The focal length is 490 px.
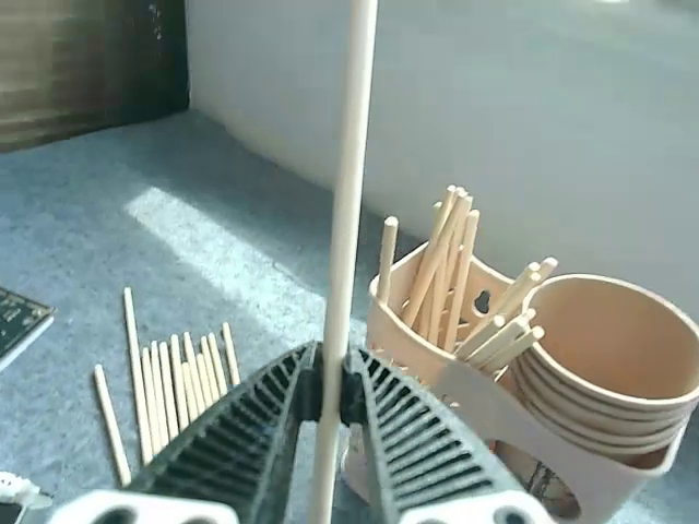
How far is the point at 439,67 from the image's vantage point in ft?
1.554

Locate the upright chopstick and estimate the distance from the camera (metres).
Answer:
(352, 197), 0.115 metres

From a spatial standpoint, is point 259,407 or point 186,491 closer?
point 186,491

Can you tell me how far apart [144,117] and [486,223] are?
529mm

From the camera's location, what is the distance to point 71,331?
399mm

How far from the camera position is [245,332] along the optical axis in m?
0.425

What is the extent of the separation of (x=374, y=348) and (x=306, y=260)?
0.275 metres

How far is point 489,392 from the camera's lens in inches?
8.25

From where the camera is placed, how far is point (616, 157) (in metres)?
0.408

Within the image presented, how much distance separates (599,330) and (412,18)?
1.177 feet

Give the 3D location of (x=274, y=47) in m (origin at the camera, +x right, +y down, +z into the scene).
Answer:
(-0.108, -0.266, 0.609)

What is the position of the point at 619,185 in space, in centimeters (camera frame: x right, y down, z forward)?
(21.7, -6.6, 41.7)

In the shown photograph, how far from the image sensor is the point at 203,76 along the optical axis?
72.4 centimetres

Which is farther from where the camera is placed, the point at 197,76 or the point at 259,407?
the point at 197,76

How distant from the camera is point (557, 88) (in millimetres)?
410

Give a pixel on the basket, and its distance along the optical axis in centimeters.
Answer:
(469, 405), 22.2 centimeters

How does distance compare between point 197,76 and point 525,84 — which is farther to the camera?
point 197,76

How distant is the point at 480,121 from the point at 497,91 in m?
0.034

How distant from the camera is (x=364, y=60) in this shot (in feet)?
0.352
